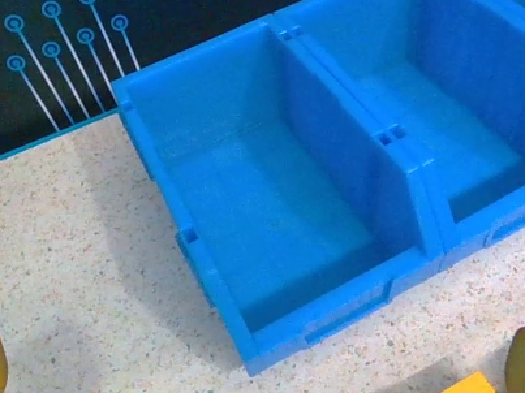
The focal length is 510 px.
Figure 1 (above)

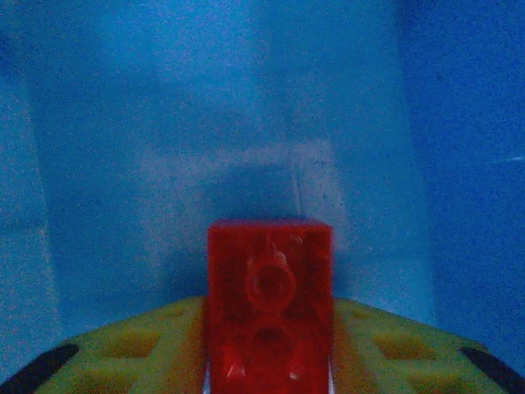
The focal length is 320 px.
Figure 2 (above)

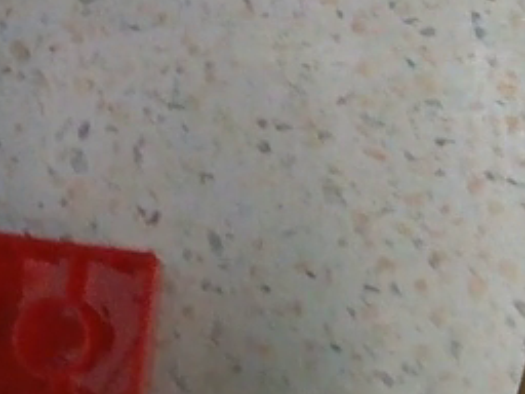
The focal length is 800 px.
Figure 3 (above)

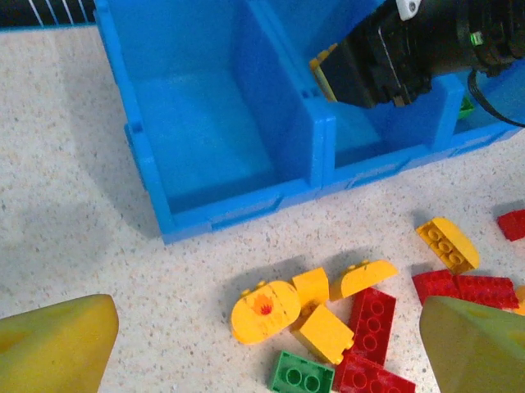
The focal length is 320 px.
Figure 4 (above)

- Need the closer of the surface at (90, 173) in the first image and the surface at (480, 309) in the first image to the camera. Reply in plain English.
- Between the surface at (90, 173) in the first image and the surface at (480, 309) in the first image, the lens is nearest to the surface at (480, 309) in the first image.
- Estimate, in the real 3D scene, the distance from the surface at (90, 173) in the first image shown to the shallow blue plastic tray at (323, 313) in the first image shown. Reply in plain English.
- The estimated distance from the shallow blue plastic tray at (323, 313) in the first image shown to the surface at (90, 173) in the first image shown is 290mm.
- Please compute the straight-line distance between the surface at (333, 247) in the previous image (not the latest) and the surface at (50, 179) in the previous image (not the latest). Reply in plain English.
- The actual distance between the surface at (333, 247) in the previous image (not the latest) and the surface at (50, 179) in the previous image (not the latest) is close to 56mm.
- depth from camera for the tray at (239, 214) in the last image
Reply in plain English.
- The estimated depth of the tray at (239, 214) in the last image from the camera is 288mm.
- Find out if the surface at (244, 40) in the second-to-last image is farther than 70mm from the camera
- Yes.
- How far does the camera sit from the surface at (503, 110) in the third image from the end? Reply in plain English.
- The surface at (503, 110) in the third image from the end sits 71mm from the camera.
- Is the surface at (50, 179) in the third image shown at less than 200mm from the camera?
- Yes.
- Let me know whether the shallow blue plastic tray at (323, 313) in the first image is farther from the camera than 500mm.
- No.
